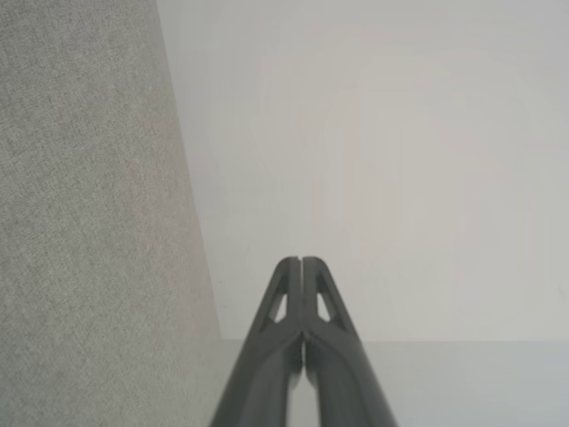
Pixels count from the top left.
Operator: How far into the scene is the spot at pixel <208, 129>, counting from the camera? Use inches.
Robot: That's 23.1 in.
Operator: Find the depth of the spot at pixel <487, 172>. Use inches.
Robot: Looks like 22.3 in.
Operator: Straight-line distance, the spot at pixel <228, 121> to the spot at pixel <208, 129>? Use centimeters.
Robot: Around 3.4 cm, point to point.
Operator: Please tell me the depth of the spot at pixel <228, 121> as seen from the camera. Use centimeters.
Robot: Roughly 57.8 cm.
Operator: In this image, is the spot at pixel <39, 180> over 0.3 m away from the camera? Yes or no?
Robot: No.
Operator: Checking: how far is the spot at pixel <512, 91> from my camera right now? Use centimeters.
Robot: Estimated at 50.7 cm.
